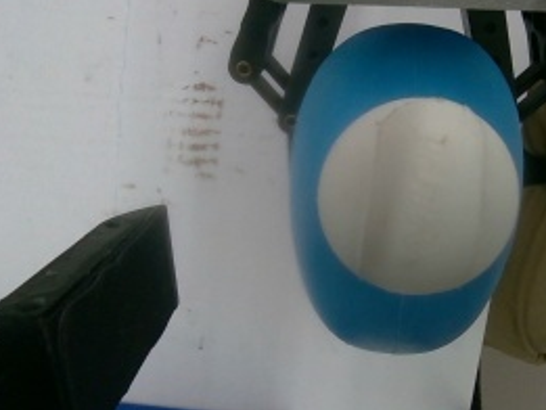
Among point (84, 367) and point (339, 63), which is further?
point (339, 63)

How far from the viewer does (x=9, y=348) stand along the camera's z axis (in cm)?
6.4

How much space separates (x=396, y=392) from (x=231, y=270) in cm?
16.4

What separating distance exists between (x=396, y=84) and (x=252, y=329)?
30.8 cm

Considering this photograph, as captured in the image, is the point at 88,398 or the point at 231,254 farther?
the point at 231,254

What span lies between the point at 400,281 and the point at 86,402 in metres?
0.05

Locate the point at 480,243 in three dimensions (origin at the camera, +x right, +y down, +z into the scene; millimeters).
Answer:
(34, 6, 71)

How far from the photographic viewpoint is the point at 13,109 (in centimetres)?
36.8

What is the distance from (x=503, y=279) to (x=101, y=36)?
41.6 cm

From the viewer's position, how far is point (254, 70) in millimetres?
141

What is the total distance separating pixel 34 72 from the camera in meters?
0.36

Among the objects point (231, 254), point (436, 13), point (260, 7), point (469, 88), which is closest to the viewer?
point (469, 88)

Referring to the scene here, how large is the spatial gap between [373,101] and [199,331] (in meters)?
0.32

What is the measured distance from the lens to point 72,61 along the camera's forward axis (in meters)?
0.36

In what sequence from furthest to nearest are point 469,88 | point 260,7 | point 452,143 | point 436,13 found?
point 436,13, point 260,7, point 469,88, point 452,143

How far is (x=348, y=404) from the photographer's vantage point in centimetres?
36.4

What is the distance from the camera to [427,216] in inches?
2.68

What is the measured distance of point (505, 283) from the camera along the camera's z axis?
1.410 ft

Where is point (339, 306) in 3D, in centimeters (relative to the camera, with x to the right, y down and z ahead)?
(1.4, 2.1, 9.4)

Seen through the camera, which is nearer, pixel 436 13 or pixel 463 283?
pixel 463 283

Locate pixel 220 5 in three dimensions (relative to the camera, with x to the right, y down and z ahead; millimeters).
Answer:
(-37, -146, 336)

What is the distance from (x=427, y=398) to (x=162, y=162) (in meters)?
0.28

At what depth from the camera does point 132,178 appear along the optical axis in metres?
0.36
